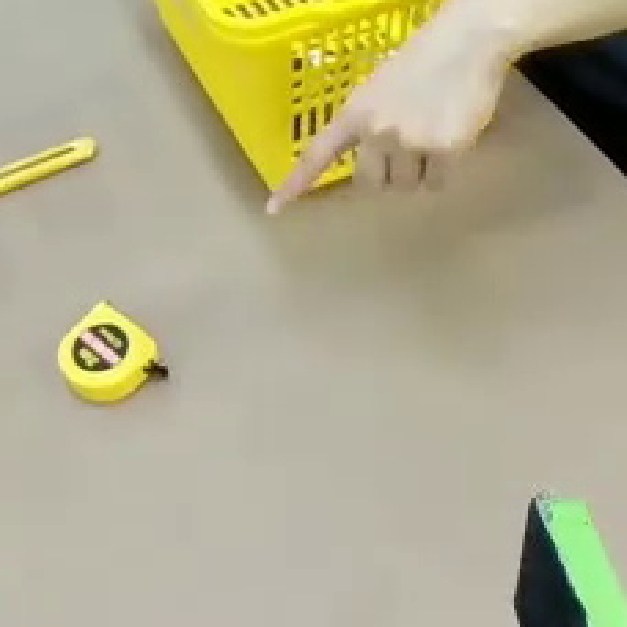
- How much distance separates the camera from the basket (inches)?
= 24.2
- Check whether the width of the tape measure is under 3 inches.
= Yes.
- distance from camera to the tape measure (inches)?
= 25.3
